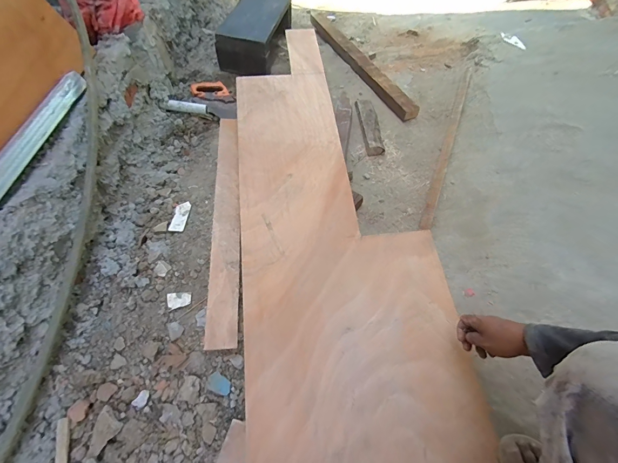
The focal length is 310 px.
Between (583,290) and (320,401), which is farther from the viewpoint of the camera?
(583,290)

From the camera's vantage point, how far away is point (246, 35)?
121.5 centimetres

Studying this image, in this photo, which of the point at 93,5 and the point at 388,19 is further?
the point at 388,19

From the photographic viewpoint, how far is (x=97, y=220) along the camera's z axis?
78.2cm

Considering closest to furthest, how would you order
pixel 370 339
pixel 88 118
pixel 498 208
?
pixel 370 339 → pixel 88 118 → pixel 498 208

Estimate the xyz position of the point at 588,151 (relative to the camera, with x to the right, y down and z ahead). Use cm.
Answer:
(85.9, -24.7, 95.7)

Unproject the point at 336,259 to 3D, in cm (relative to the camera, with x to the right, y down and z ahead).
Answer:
(6.9, 6.9, 77.2)

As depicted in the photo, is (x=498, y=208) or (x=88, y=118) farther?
(x=498, y=208)

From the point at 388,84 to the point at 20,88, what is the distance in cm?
109.4

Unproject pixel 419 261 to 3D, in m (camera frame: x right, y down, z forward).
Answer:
(0.275, 0.075, 0.775)

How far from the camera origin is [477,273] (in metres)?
0.795

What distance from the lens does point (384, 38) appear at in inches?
59.87

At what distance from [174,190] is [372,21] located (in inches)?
57.08

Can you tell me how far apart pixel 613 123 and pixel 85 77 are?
59.70 inches

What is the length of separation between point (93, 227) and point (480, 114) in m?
1.243

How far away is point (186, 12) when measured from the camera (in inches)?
51.51

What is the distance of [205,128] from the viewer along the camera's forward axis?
1.050 m

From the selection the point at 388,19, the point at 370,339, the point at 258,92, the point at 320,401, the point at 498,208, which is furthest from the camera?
the point at 388,19

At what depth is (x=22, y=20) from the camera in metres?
0.709

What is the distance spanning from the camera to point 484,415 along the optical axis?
2.069ft

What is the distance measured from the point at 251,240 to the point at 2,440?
0.585m

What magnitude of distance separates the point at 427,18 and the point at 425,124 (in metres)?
0.970

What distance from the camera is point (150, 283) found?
74.3 centimetres
